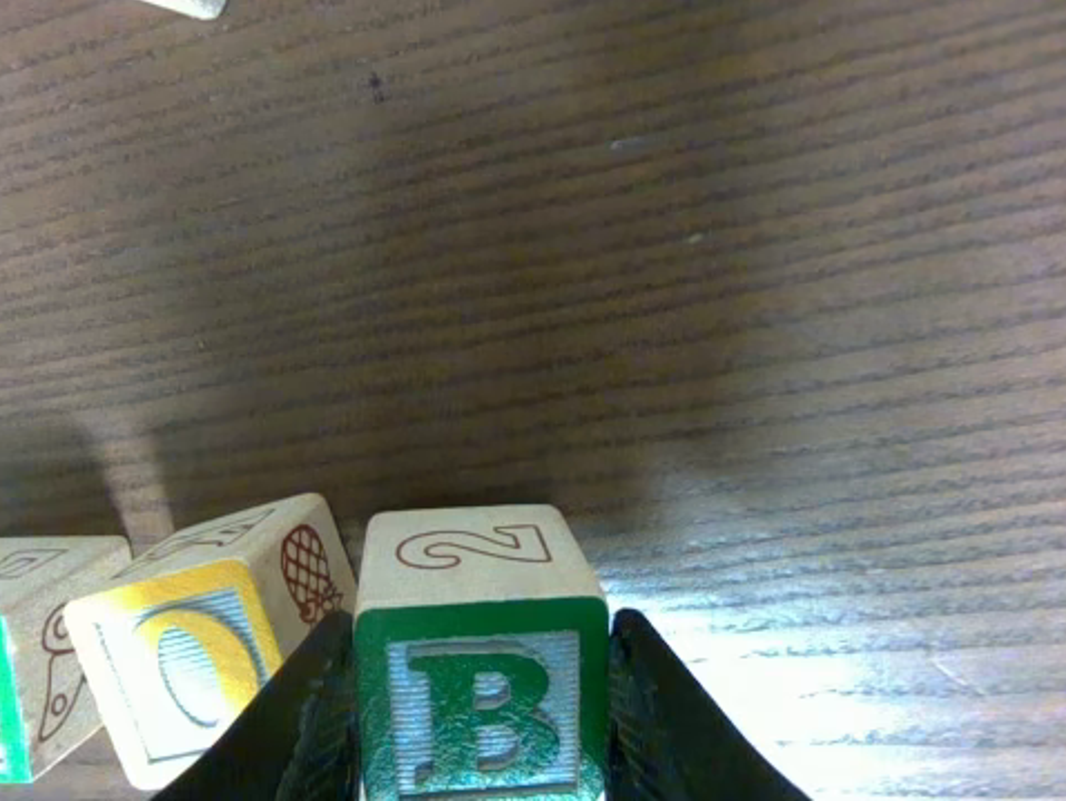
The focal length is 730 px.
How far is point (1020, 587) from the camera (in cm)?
10.8
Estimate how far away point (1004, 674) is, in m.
0.111
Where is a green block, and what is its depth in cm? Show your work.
Pixel: (478, 670)
Opposite edges: (360, 699), (605, 699)
Size in the image = 605 - 360 = 245 px
Real size: about 2.7 cm
Distance from the camera = focal length * real size / size in the image = 730 * 2.7 / 245 = 8.0 cm
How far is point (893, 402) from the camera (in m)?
0.107
